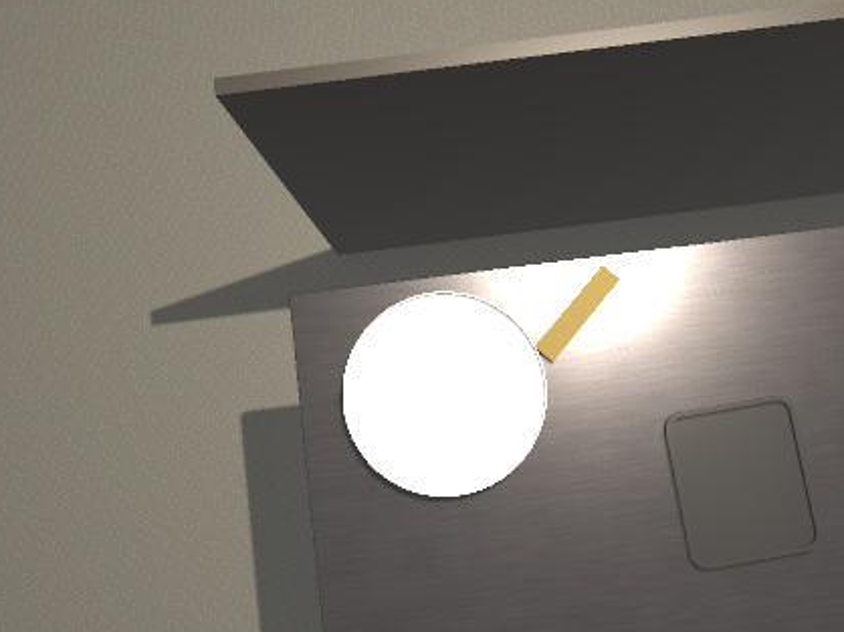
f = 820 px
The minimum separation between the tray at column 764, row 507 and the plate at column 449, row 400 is 0.16 m.
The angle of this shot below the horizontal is 82°.
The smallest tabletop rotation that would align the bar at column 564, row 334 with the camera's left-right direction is 50°.
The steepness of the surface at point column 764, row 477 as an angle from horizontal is 0°.
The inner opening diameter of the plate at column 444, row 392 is 0.27 m.
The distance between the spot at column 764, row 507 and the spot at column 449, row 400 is 0.44 m.
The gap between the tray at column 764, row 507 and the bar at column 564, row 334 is 0.17 m.
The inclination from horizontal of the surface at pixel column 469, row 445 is 0°.
